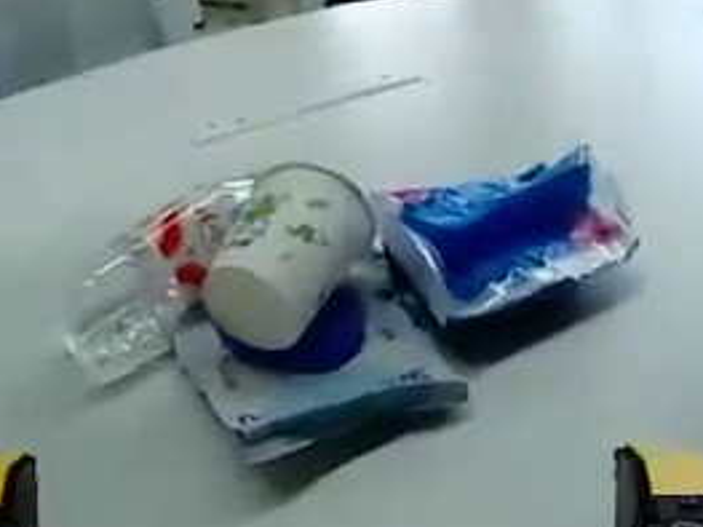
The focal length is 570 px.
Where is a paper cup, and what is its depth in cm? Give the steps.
Position in the image: (303, 228)
Edges: (244, 342), (335, 175)
Size in pixels = √((335 - 244)² + (342 - 175)²) = 190 px
Physical size ≈ 9.6 cm
Depth = focal length × physical size / size in pixels = 570 × 9.6 / 190 = 28.8 cm
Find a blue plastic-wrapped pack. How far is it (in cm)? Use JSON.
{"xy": [487, 244], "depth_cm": 28.7}
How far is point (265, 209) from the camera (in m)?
0.277
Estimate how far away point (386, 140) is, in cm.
52.2
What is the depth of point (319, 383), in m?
0.258
